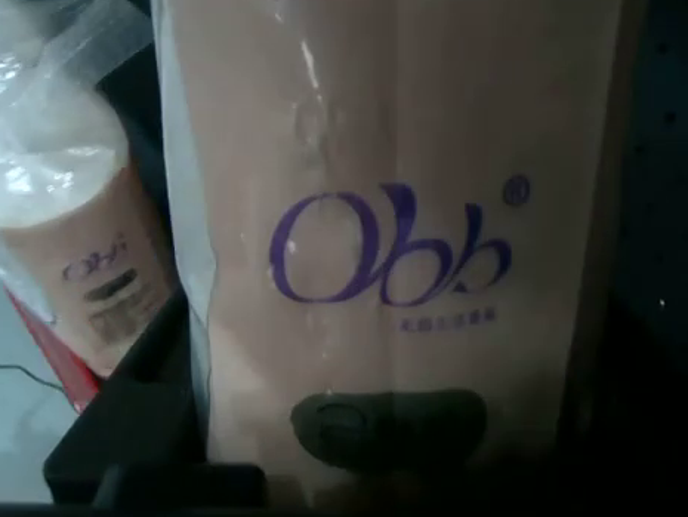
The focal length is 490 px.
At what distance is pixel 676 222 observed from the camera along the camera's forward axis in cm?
26.8

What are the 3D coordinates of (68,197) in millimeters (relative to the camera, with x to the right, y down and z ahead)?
(-98, -22, 173)

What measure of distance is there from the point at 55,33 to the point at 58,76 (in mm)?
38

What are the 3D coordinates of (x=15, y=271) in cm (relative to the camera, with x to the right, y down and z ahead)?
(-12.8, 0.5, 18.9)

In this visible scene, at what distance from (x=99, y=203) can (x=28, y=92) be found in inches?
2.37

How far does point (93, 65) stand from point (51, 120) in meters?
0.048

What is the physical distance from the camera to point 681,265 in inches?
10.80

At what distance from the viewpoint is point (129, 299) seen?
23.1 cm

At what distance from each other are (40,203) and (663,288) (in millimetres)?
317

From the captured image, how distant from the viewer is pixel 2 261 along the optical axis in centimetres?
18.5

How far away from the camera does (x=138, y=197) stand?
0.665 ft

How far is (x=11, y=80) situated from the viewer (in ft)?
0.651

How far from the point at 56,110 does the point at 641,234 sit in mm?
303

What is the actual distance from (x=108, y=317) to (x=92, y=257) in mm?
47

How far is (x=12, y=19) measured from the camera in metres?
0.222

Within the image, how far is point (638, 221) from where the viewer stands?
28.3cm

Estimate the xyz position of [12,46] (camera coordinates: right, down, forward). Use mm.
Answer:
(-146, -93, 213)

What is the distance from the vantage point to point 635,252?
0.950 ft
